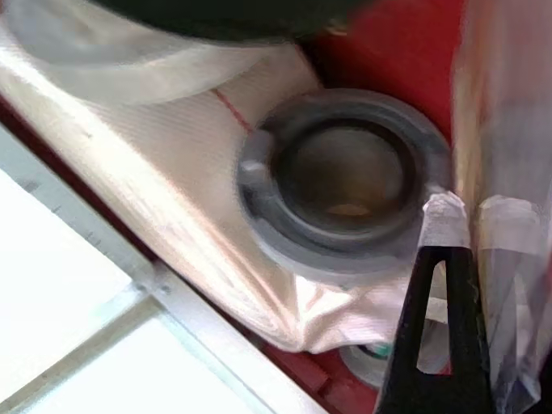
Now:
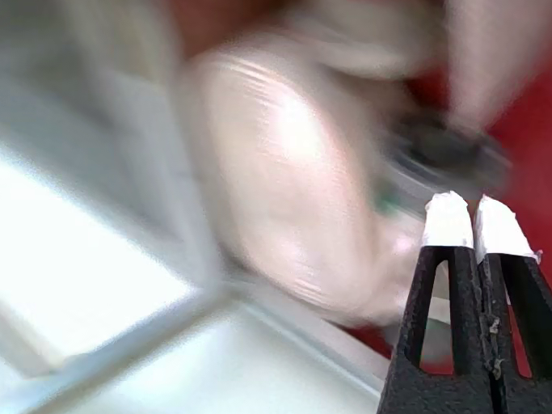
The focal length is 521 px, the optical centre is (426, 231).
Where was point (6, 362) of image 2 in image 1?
out of view
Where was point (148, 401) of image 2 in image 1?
out of view
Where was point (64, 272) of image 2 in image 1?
[6, 247]
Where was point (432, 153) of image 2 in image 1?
[341, 191]
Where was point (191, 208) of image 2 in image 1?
[67, 220]
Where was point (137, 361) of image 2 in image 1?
[51, 393]
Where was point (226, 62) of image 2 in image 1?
out of view
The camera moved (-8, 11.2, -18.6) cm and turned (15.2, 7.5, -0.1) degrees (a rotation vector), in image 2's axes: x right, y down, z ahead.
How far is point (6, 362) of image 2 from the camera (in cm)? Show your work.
Same point in image 1: out of view, so can't triangulate
Depth by eye ≈ 63.8 cm
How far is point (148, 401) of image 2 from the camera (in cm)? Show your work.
Same point in image 1: out of view, so can't triangulate
Depth by eye ≈ 51.5 cm
